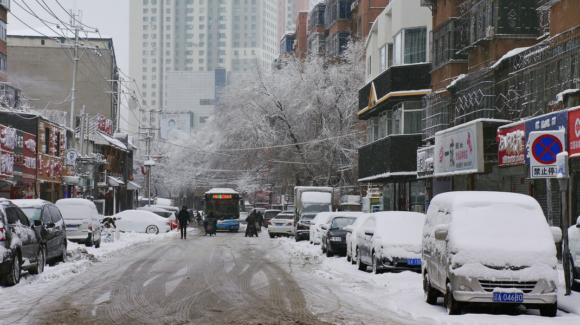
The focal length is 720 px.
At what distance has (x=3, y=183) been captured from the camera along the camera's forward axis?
33.7 metres

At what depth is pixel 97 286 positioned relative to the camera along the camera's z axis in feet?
46.6

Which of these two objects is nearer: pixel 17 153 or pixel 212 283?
pixel 212 283

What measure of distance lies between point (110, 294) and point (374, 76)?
26.8 meters

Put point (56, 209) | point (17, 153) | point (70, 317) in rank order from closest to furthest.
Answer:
1. point (70, 317)
2. point (56, 209)
3. point (17, 153)

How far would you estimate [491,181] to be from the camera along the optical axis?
25766mm

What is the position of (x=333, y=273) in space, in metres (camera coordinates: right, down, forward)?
(1.04, 2.65, 17.30)

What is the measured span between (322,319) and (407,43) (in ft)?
81.6

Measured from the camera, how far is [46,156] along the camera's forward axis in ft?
132

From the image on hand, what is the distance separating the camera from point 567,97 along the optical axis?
1784 cm

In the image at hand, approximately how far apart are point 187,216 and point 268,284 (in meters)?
24.5

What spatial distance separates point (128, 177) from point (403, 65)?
50.6 metres

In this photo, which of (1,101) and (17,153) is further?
(1,101)

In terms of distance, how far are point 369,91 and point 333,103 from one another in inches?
564

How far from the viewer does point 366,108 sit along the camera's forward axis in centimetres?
3791

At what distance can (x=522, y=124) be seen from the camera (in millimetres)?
20109

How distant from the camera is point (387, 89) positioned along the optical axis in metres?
33.4

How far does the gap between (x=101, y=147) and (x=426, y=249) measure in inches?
2167

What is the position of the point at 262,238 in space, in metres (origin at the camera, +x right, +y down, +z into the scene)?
(-1.53, 4.25, 40.38)

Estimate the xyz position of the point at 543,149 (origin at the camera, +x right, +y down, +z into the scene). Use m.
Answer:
(4.09, -0.21, 11.68)

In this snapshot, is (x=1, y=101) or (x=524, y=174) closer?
(x=524, y=174)

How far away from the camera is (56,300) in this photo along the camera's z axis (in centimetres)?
1184

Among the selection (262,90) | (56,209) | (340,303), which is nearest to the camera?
(340,303)
